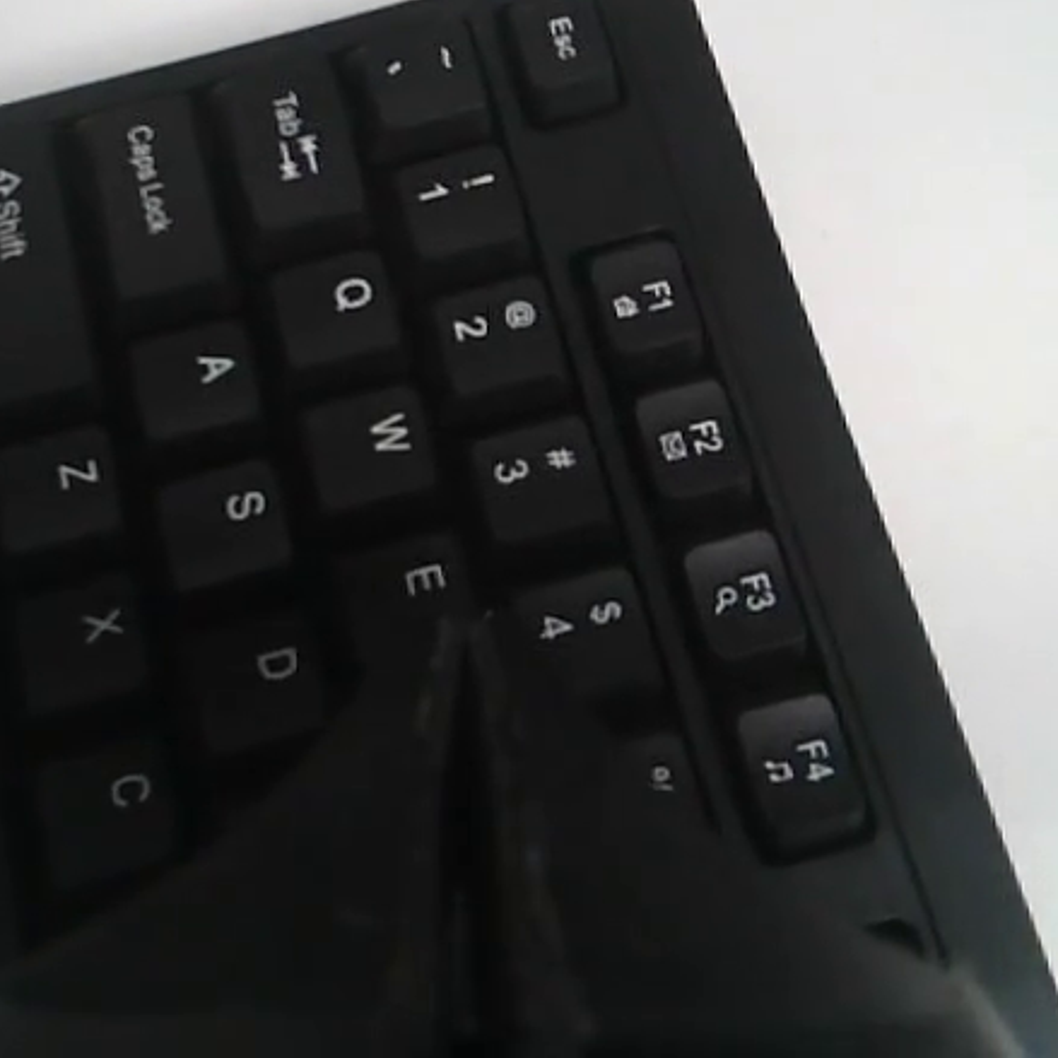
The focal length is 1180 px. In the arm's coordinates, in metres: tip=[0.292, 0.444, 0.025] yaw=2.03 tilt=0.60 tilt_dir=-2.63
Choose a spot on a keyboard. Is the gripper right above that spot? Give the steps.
Keyboard: pixel (140, 396)
Where the gripper would land: (462, 761)
Error right in the picture ~ -0.040 m
Error up in the picture ~ 0.043 m
Picture right, in the arm's axes = (cos(yaw), sin(yaw)) = (cos(2.03), sin(2.03)) = (-0.443, 0.896)
Picture up, in the arm's axes = (-sin(yaw), cos(yaw)) = (-0.896, -0.443)
Move = error right * picture right + error up * picture up = -0.040 * (-0.443, 0.896) + 0.043 * (-0.896, -0.443) = (-0.021, -0.055) m
Target = tip + move = (0.292, 0.444) + (-0.021, -0.055) = (0.271, 0.389) m
Length of the move = sqrt((-0.021)**2 + (-0.055)**2) = 0.059 m
Lined up (within 0.02 m)? 0.059 >= 0.02, so no
